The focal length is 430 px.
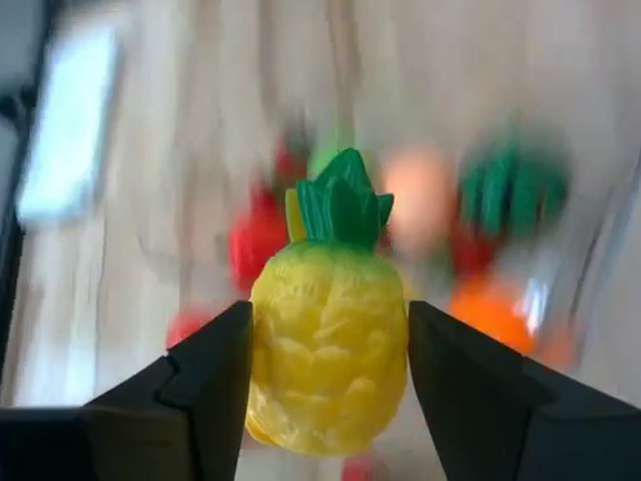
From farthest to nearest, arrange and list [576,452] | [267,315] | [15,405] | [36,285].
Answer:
[36,285] > [15,405] > [267,315] > [576,452]

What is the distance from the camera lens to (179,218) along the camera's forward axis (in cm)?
40.3

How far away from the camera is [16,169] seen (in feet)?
1.639

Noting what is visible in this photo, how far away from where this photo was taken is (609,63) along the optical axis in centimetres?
30.6

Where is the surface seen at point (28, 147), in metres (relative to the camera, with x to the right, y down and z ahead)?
(-0.363, -0.115, 0.510)

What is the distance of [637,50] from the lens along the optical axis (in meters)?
0.302

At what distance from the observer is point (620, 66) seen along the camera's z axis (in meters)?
0.303

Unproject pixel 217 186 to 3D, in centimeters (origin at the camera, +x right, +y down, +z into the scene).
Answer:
(-9.7, -5.0, 39.8)

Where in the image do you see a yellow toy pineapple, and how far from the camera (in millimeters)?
(327, 334), 97 millimeters

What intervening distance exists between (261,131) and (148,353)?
22.4 centimetres

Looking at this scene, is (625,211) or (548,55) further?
(548,55)

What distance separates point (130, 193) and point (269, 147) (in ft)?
0.532

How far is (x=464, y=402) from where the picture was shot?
0.077 meters

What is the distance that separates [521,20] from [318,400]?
349 millimetres

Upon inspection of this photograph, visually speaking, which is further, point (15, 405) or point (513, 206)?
point (15, 405)

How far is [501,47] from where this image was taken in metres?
0.338

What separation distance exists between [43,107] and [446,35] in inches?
19.06

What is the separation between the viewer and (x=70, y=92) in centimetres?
51.3
